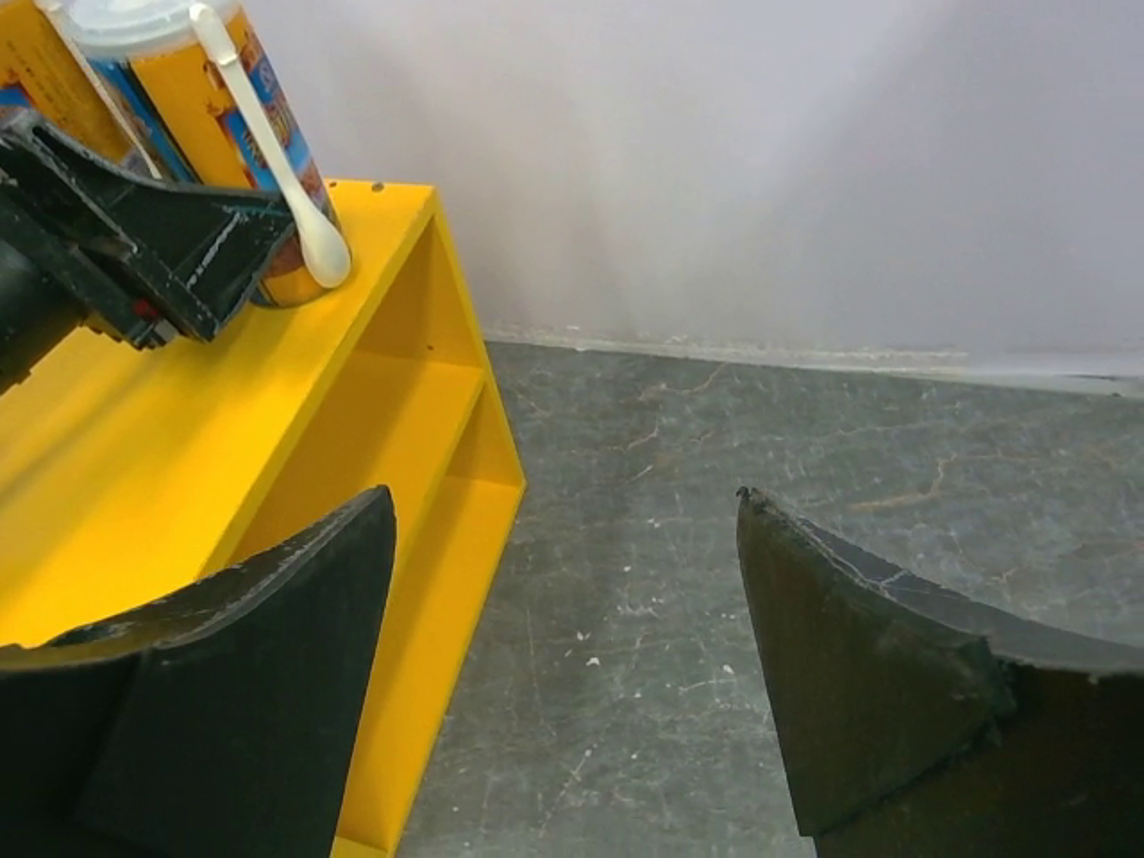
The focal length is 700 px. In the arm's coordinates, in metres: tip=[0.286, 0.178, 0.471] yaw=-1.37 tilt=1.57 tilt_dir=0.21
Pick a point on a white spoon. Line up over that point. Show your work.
White spoon: at (324, 245)
Going straight down, the gripper lands at: (646, 845)
Error right in the image ≈ -0.131 m
Error up in the image ≈ 0.208 m
Image right, in the arm's axes = (cos(yaw), sin(yaw)) = (cos(-1.37), sin(-1.37)) = (0.199, -0.980)
Image up, in the arm's axes = (-sin(yaw), cos(yaw)) = (0.980, 0.199)
Move = error right × image right + error up × image up = -0.131 × (0.199, -0.980) + 0.208 × (0.980, 0.199) = (0.178, 0.170) m
Target = tip + move = (0.286, 0.178) + (0.178, 0.170) = (0.464, 0.348) m
Length of the move = √(0.178² + 0.170²) = 0.246 m
Lined up before moving (within 0.02 m)? 0.246 ≥ 0.02, so no
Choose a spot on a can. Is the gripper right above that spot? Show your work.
Can: at (140, 45)
Going straight down, the gripper lands at: (646, 845)
Error right in the image ≈ -0.161 m
Error up in the image ≈ 0.201 m
Image right, in the arm's axes = (cos(yaw), sin(yaw)) = (cos(-1.37), sin(-1.37)) = (0.199, -0.980)
Image up, in the arm's axes = (-sin(yaw), cos(yaw)) = (0.980, 0.199)
Move = error right × image right + error up × image up = -0.161 × (0.199, -0.980) + 0.201 × (0.980, 0.199) = (0.165, 0.198) m
Target = tip + move = (0.286, 0.178) + (0.165, 0.198) = (0.451, 0.376) m
Length of the move = √(0.165² + 0.198²) = 0.258 m
Lined up (within 0.02 m)? 0.258 ≥ 0.02, so no
